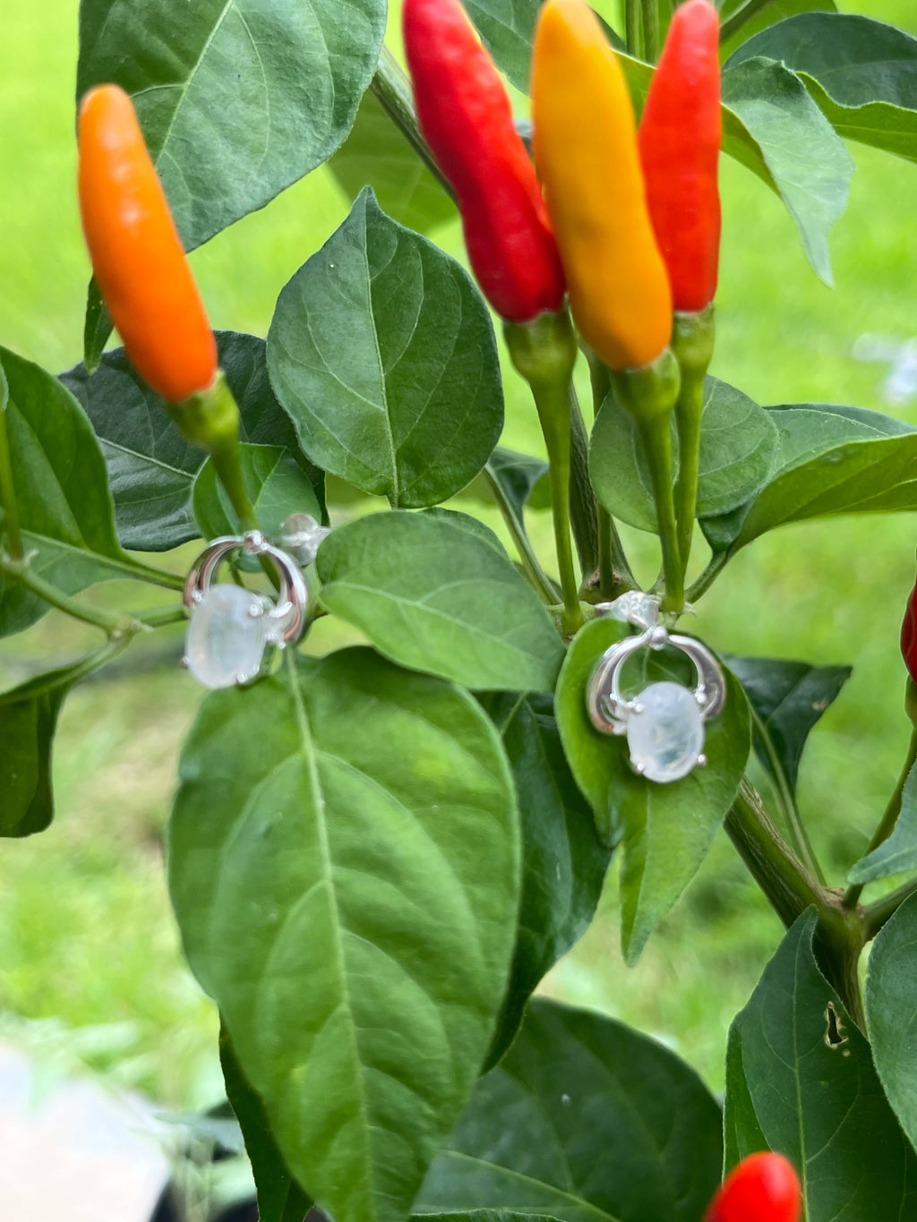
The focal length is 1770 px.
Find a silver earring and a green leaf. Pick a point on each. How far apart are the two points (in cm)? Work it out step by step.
Silver earring: at (656, 704), depth ≈ 17.3 cm
Green leaf: at (545, 850), depth ≈ 18.3 cm
Gap across the image ≈ 1.9 cm
Depth gap = 18.3 - 17.3 = 1.0 cm
Distance = sqrt(gap across the image^2 + depth gap^2) = sqrt(1.9^2 + 1.0^2) = 2.1 cm
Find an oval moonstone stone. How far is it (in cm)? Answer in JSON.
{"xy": [225, 636], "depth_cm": 17.1}
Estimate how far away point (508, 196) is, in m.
0.167
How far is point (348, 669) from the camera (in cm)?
17.1
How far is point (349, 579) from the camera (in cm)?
17.6
